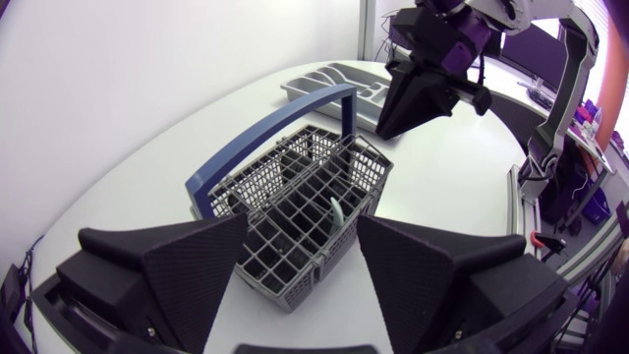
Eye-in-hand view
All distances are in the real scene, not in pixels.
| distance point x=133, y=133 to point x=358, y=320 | 69.2 centimetres. |
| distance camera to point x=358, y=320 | 23.1 centimetres. |
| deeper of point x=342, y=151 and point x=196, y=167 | Point x=196, y=167. |
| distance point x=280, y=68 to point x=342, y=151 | 73.8 centimetres. |
